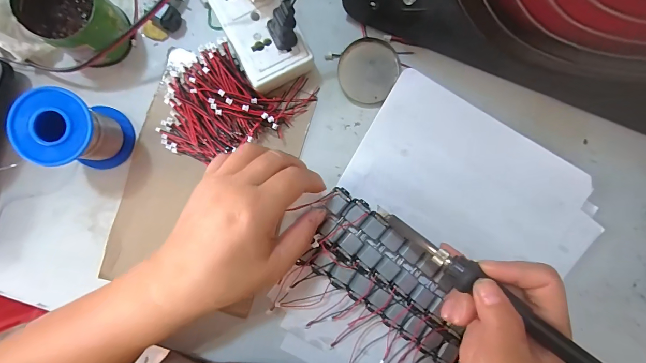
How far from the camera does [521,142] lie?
0.29 meters

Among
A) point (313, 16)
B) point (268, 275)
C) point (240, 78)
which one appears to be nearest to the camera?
point (268, 275)

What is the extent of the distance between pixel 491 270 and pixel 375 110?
0.534ft

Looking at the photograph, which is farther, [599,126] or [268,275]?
[599,126]

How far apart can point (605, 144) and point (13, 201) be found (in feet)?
1.80

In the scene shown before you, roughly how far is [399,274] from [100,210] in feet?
0.89

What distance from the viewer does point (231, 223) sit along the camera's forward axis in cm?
18.7

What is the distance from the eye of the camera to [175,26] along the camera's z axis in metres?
0.27

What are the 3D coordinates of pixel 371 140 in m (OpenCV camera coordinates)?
(0.044, -0.038, 0.285)

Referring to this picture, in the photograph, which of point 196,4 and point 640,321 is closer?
point 196,4

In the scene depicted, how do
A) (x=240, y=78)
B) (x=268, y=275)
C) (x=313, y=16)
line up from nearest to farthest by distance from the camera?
1. (x=268, y=275)
2. (x=240, y=78)
3. (x=313, y=16)

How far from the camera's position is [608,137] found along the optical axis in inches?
12.00

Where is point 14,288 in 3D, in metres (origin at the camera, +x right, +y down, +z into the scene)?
(-0.267, 0.092, 0.268)

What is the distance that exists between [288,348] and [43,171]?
10.35 inches

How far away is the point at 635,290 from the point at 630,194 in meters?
0.10

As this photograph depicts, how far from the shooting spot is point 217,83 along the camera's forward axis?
0.25 meters

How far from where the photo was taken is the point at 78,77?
269 millimetres

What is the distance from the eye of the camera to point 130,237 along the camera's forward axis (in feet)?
0.89

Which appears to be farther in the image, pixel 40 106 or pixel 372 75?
pixel 372 75

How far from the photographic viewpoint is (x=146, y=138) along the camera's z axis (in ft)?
0.89

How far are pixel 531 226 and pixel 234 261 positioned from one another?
0.27m

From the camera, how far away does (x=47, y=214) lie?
272 mm

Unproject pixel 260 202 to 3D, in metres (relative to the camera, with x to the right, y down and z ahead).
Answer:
(-0.039, 0.013, 0.192)
